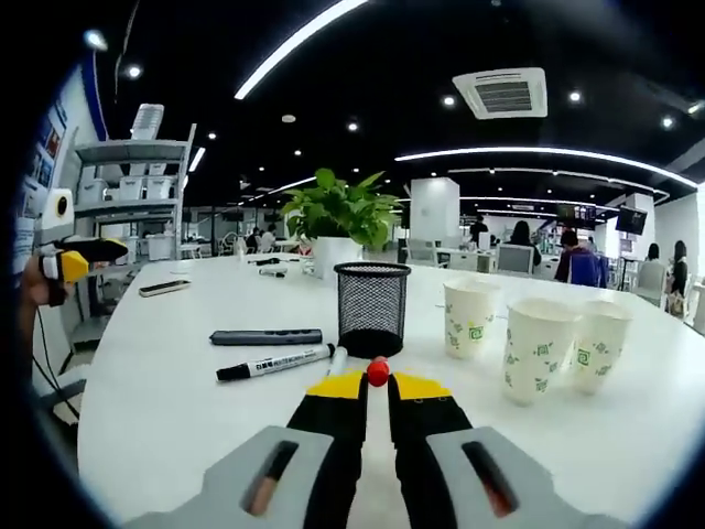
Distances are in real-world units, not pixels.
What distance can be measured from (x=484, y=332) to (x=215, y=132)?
177.68 inches

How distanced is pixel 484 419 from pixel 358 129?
4124 mm

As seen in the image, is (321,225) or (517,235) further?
(517,235)

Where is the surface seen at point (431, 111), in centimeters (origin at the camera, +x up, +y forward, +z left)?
(230.4, 275.0, -91.4)

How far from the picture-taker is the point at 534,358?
0.14 m

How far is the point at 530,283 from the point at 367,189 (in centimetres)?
69.0

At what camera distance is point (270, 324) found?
32.7 cm

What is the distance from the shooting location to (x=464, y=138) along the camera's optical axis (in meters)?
3.39

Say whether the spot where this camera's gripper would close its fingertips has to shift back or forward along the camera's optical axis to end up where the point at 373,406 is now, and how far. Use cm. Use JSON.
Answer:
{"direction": "forward", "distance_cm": 3.8}

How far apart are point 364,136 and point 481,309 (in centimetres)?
420.9

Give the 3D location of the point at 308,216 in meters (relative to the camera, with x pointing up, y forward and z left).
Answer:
(0.141, 0.601, 0.162)

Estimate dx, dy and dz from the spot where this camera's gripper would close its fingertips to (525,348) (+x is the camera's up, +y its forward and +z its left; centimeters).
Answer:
(-0.7, 1.4, -11.0)

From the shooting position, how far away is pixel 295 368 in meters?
0.21

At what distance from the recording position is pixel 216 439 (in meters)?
0.10

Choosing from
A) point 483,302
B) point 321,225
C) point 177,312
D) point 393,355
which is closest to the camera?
point 483,302

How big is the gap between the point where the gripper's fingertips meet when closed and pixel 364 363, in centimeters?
11.8

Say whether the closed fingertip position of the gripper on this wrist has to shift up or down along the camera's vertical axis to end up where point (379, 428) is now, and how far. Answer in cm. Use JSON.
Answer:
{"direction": "down", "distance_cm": 6.0}

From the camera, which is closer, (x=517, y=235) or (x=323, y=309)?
(x=323, y=309)

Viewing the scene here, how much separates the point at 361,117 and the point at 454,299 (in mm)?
3679

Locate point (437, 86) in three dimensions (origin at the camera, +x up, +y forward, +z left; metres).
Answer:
(2.258, 2.121, -0.853)

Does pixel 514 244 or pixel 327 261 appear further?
pixel 514 244

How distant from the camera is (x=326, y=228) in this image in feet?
2.19

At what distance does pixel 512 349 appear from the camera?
0.507 feet

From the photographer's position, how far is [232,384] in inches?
6.63

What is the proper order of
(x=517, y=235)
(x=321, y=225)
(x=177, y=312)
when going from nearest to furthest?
(x=177, y=312) < (x=321, y=225) < (x=517, y=235)

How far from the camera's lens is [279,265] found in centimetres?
100.2

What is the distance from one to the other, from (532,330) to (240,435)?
224mm
